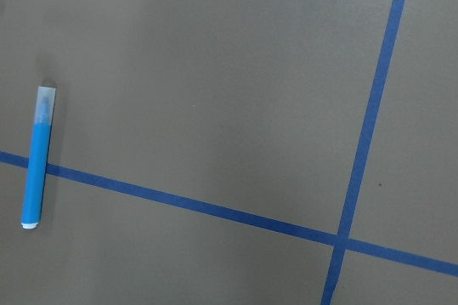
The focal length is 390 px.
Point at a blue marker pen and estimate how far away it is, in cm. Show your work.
Position in the image: (47, 93)
Edges: (29, 227), (46, 87)
Size in pixels = √((46 - 29)² + (227 - 87)²) = 141 px
Real size ≈ 13.2 cm
Depth = focal length · real size / size in pixels = 390 · 13.2 / 141 = 36.5 cm
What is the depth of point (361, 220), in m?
0.342
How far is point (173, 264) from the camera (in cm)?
35.9
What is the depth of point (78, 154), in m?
0.369
